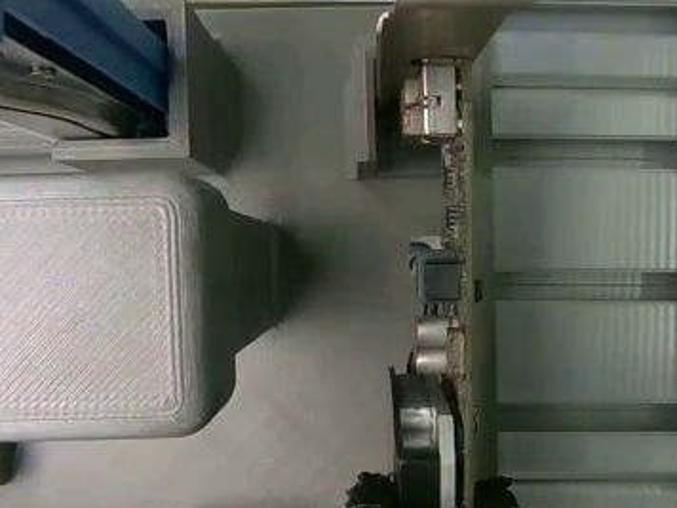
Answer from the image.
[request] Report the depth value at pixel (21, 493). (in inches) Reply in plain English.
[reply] Close to 8.8 inches.
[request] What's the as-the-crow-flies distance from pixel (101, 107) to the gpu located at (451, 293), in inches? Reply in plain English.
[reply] Best guess: 3.2 inches.
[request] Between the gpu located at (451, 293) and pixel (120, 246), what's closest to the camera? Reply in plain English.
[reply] Looks like pixel (120, 246).
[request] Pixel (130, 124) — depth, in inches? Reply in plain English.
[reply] Looks like 7.0 inches.
